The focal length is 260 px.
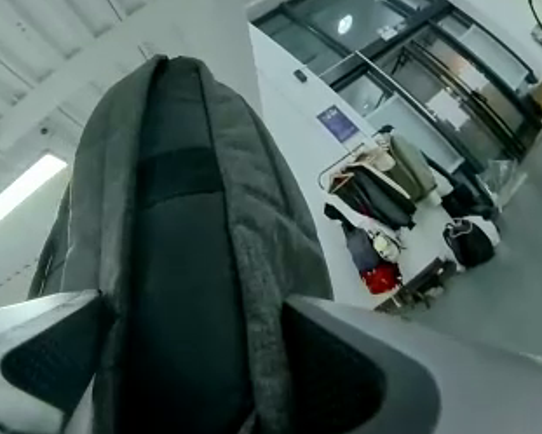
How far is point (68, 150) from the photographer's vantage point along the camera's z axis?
65.30 inches

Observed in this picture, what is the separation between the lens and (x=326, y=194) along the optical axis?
2742 millimetres

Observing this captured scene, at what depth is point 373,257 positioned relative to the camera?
2397 mm

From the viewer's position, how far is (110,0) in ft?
3.180

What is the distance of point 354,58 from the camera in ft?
11.376

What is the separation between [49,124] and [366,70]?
4026mm

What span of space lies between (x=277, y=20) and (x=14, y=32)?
436.6 centimetres

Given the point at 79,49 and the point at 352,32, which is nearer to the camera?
the point at 79,49

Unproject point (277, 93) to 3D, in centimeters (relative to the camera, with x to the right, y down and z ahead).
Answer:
(14.6, -153.6, 313.7)

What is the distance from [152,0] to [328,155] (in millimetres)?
2313

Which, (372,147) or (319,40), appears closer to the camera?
(372,147)

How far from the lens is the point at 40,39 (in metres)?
0.859

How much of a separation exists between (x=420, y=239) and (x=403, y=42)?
299.4cm

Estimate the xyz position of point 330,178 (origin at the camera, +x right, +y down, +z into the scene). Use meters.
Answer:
(0.611, -0.376, 2.755)

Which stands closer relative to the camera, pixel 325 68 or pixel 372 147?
pixel 372 147

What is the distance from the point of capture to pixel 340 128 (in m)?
2.996

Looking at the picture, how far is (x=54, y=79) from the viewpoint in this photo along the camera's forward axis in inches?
42.76
